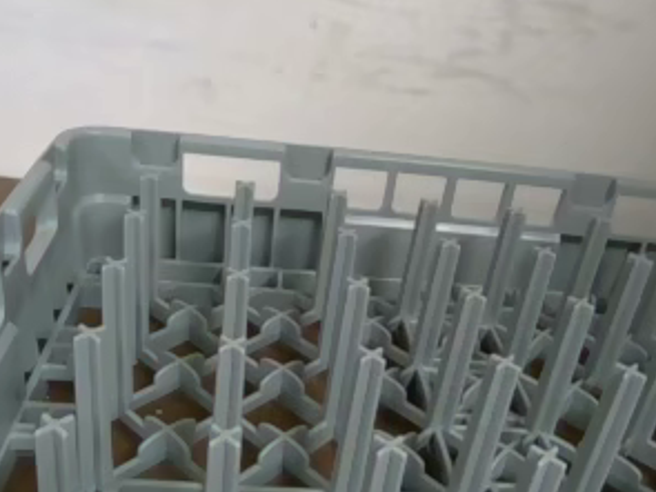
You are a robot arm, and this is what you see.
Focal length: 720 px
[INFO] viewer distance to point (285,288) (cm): 47.5
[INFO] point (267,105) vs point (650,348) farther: point (267,105)
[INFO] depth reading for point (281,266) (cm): 48.2
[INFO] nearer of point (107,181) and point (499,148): point (107,181)
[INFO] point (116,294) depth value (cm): 31.4
